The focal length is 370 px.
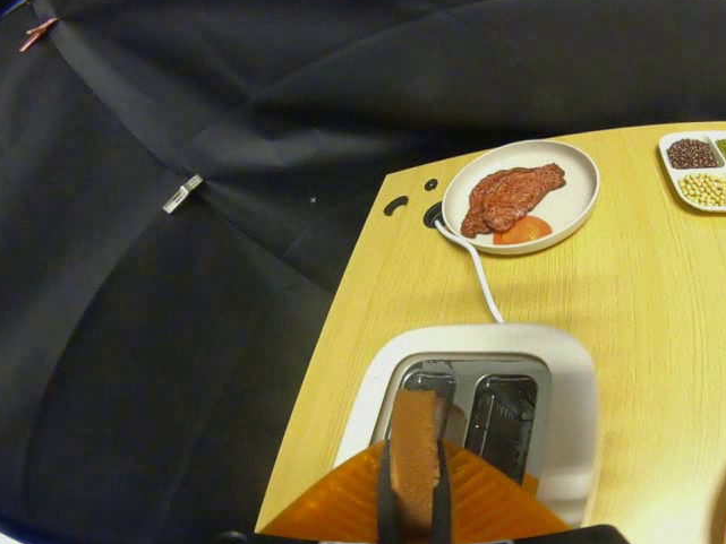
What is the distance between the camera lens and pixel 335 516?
8.2 cm

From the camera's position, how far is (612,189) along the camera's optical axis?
0.357 meters

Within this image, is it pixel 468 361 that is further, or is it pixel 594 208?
pixel 594 208

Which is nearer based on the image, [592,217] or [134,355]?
[592,217]

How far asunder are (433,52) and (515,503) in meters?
0.569

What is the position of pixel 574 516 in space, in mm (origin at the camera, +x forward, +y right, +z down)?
(86, 71, 98)

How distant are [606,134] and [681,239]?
0.243m

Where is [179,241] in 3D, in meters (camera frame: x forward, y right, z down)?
(0.769, -0.418, -0.085)

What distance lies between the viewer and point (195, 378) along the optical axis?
2.324ft

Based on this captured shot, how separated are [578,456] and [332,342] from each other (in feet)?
1.304

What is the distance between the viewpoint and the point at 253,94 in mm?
590

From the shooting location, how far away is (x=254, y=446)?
739 mm

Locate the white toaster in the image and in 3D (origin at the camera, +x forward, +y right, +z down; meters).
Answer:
(574, 408), at (0.115, 0.079, 0.060)

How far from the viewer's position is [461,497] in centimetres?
8.8

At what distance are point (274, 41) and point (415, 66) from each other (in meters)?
0.233

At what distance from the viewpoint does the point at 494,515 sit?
0.250ft

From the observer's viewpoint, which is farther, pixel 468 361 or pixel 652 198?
pixel 652 198

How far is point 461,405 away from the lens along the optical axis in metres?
0.145
